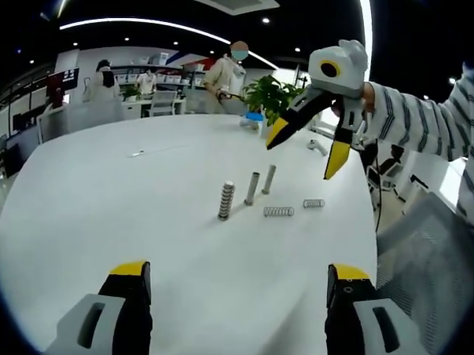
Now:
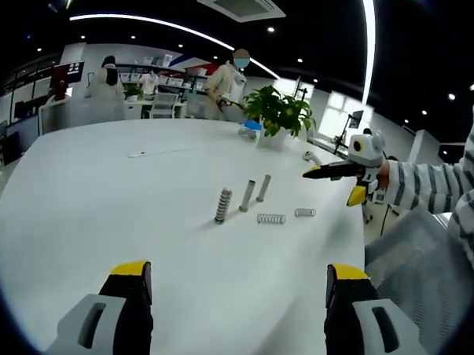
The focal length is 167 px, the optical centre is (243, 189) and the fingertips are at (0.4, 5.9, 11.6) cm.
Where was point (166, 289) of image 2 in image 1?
[168, 287]
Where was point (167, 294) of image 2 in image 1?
[169, 293]
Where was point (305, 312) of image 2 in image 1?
[314, 309]
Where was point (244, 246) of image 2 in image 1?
[251, 242]
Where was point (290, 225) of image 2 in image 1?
[298, 217]
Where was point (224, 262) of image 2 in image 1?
[229, 262]
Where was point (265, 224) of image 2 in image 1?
[272, 217]
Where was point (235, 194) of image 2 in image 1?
[238, 188]
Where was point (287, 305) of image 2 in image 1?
[294, 302]
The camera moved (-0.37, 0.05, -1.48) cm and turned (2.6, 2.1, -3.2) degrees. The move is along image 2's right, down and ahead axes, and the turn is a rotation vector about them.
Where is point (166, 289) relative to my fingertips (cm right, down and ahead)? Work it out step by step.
Match in image 1: (168, 287)
Lens distortion: too large to triangulate
Depth ~ 13.6 cm
Right of the camera ~ -8.0 cm
Down from the camera ~ 10.4 cm
Offset = (right, down, depth) - fingertips = (-8.0, 10.4, 13.6) - (0.4, 5.9, 11.6) = (-8.4, 4.5, 2.0) cm
If I closed now, would that point be between the fingertips? no
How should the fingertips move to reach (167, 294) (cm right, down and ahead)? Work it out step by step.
Match in image 1: (169, 293)
Lens distortion: significant, but it mostly cancels in the depth
Without the rotation = (169, 293) rotated by (-2.6, -2.1, 3.2) degrees = (153, 301)
Shift in x = 153 - 167 = -14 px
Pixels from centre = 153 - 243 = -90 px
Depth = (focal length * move right - pixels from centre * move ahead) / shift = (167 * (-0.37) - (-90) * (-1.48)) / (-14) = (-61.79 - 133.2) / (-14) = -194.99 / (-14) = 13.9 cm
Right of the camera ~ -8.2 cm
Down from the camera ~ 11.4 cm
Offset = (right, down, depth) - fingertips = (-8.2, 11.4, 13.9) - (0.4, 5.9, 11.6) = (-8.6, 5.5, 2.3) cm
If I closed now, would that point be between the fingertips? no
